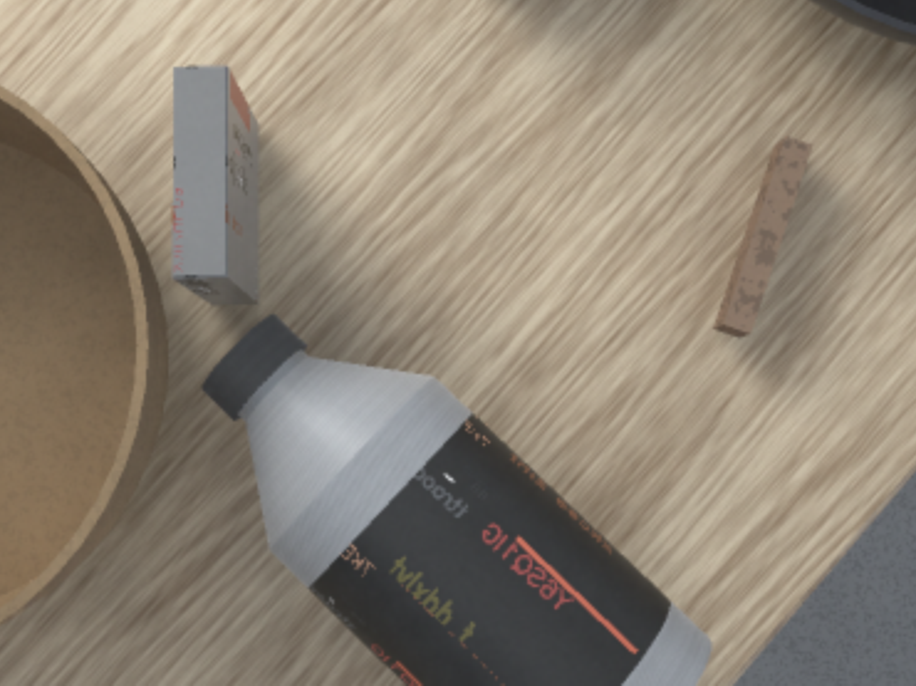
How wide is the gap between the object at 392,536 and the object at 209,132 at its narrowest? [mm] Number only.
10
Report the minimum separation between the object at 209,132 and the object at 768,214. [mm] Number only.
140
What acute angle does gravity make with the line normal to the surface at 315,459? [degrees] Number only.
36
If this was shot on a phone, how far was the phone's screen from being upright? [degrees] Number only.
86
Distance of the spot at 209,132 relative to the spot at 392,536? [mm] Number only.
117
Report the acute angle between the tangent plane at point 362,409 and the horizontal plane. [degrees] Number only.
43
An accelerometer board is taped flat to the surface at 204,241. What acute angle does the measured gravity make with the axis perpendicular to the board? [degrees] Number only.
0
